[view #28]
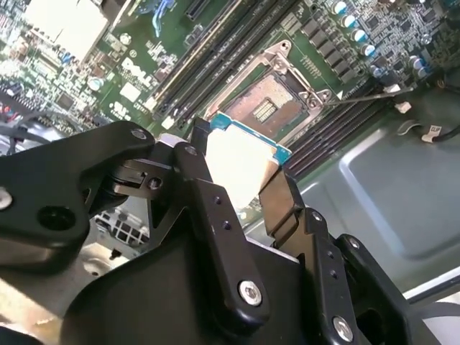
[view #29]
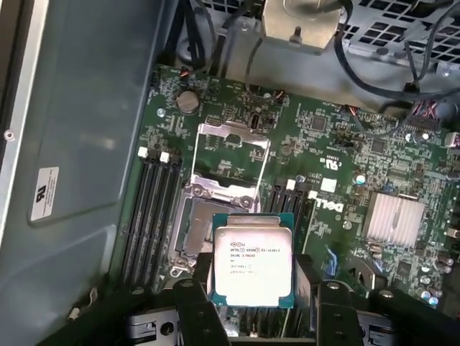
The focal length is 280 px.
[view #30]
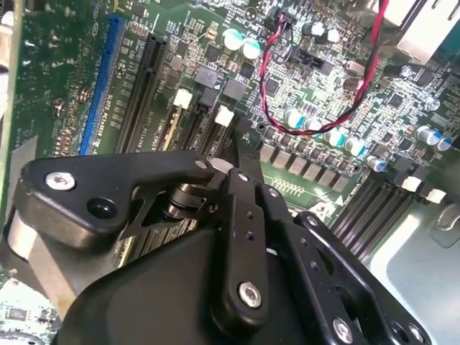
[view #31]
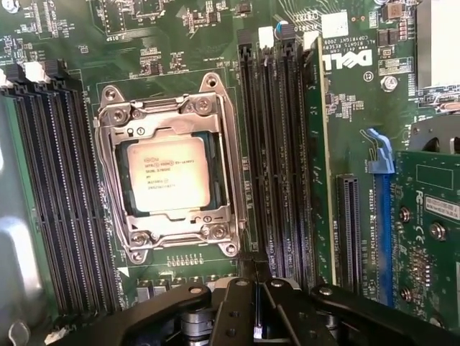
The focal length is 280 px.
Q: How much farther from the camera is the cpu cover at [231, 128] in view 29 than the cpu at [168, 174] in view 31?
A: 11.2cm
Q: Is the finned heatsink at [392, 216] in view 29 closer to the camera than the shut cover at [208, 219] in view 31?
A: no
